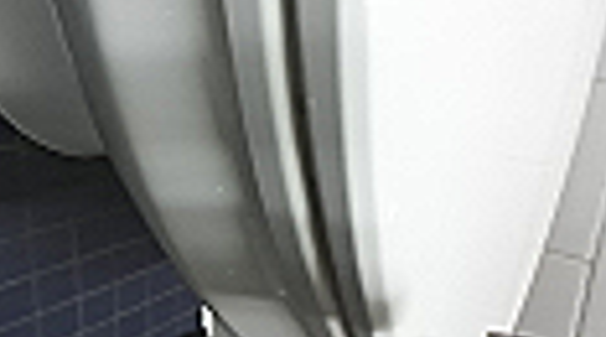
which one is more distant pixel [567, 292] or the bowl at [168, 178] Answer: pixel [567, 292]
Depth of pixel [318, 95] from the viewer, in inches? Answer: 4.6 in
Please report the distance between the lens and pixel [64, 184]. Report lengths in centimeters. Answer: 53.9 cm
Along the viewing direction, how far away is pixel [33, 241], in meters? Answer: 0.520 m
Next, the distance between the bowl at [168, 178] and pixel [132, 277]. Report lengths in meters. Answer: 0.545 m
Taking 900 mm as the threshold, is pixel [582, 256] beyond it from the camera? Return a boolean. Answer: false
